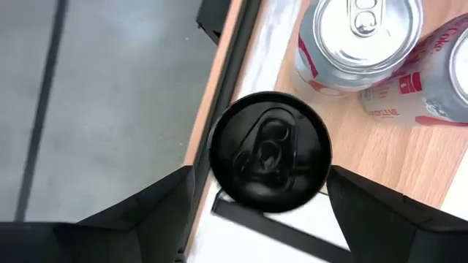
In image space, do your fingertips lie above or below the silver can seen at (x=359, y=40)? below
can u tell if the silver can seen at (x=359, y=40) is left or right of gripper right
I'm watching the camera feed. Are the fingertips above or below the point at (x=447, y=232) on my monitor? above
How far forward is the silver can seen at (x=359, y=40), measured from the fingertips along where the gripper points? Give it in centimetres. 3.6 centimetres
